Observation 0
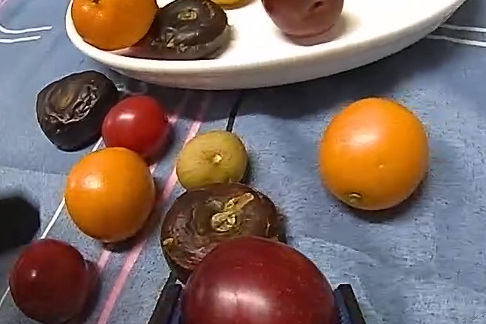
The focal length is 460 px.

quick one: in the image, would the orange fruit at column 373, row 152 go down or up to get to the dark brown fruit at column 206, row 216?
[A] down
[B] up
A

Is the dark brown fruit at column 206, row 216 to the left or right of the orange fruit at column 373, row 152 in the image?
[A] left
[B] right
A

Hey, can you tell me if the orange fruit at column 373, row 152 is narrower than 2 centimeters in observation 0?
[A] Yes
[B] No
B

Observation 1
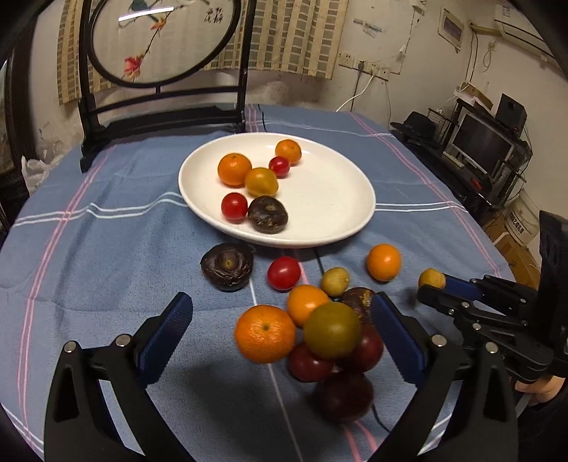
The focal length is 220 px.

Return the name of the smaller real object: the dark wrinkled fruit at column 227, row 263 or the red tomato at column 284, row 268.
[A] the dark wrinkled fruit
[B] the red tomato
B

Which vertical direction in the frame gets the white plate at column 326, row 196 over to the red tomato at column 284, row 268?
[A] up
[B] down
B

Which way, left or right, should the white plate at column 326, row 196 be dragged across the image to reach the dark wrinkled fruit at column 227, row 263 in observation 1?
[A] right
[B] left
B

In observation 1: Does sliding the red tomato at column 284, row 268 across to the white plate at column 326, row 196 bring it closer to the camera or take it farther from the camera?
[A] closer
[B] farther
B

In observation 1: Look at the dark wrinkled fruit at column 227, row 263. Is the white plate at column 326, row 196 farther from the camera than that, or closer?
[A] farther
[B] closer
A

